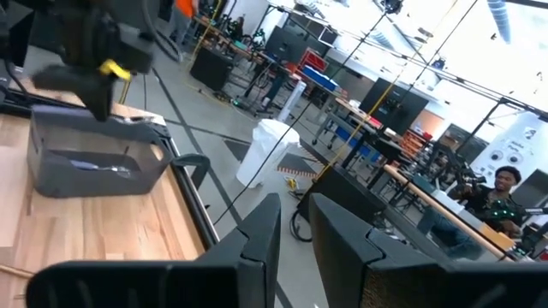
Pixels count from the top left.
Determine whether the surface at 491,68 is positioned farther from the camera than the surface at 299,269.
yes
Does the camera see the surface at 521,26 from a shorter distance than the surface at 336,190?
no
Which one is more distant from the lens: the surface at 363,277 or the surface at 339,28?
surface at 339,28
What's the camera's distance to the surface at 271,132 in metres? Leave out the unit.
2.35
